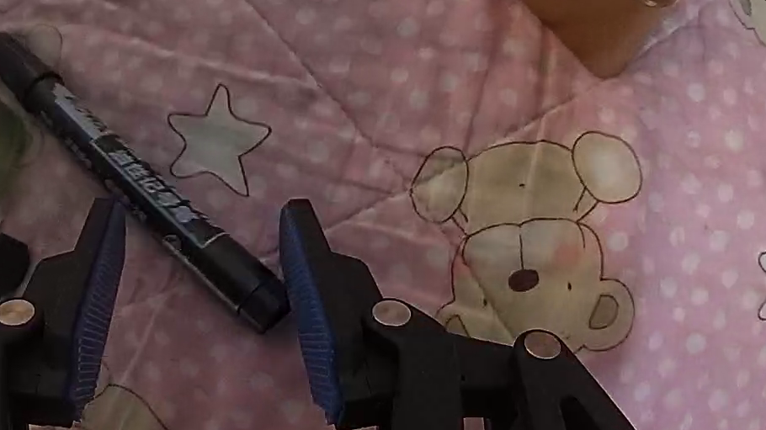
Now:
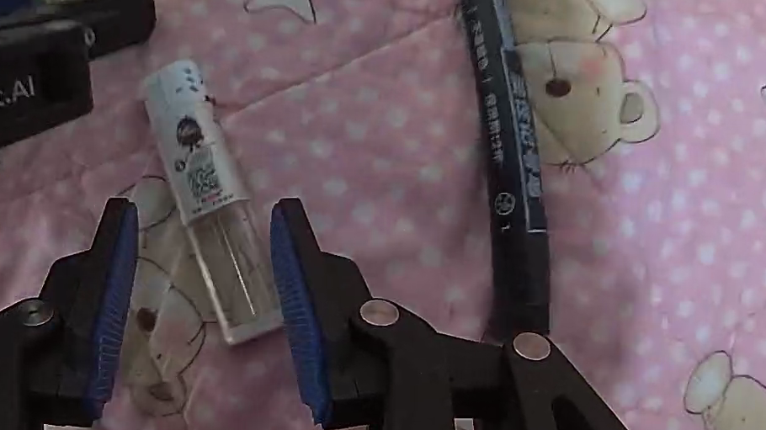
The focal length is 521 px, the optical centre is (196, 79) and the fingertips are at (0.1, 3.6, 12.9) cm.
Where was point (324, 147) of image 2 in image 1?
[253, 342]
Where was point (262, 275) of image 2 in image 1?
out of view
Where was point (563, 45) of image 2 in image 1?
[537, 227]
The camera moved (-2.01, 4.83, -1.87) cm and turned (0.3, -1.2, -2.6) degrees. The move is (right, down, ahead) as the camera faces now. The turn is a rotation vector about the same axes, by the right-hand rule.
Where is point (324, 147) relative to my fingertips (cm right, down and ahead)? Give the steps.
Match in image 1: (253, 342)
Lens distortion: too large to triangulate
Estimated depth ≈ 13.4 cm
Right of the camera = (x − centre x) × depth ÷ focal length = (324 − 196) × 13.4 ÷ 521 = 3.3 cm
Down from the camera = (y − centre y) × depth ÷ focal length = (147 − 79) × 13.4 ÷ 521 = 1.7 cm
From the fingertips = (right, down, depth) − fingertips = (3.3, 1.7, 13.4) − (0.1, 3.6, 12.9) = (3.2, -1.9, 0.5) cm
Between the fingers? maybe
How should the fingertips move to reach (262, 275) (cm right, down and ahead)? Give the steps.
Match in image 1: out of view, so can't triangulate
Estimated depth ≈ 12.6 cm
Right of the camera ≈ 1.7 cm
Down from the camera ≈ 5.0 cm
From the fingertips = (right, down, depth) − fingertips = (1.7, 5.0, 12.6) − (0.1, 3.6, 12.9) = (1.6, 1.4, -0.3) cm
Between the fingers? maybe
